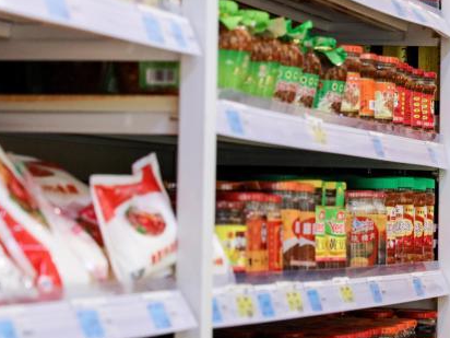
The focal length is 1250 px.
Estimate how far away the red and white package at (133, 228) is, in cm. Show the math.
Opposite edges: (133, 164), (167, 275)
Actual size ≈ 17.1 cm
Size in pixels = √((167 - 133)² + (275 - 164)²) = 116 px
Distance from the camera = focal length × actual size / size in pixels = 1250 × 17.1 / 116 = 184.3 cm
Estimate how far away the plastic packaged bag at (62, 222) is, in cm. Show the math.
Opposite edges: (23, 155), (101, 283)
Actual size ≈ 21.1 cm
Size in pixels = √((101 - 23)² + (283 - 155)²) = 150 px
Distance from the camera = focal length × actual size / size in pixels = 1250 × 21.1 / 150 = 175.8 cm
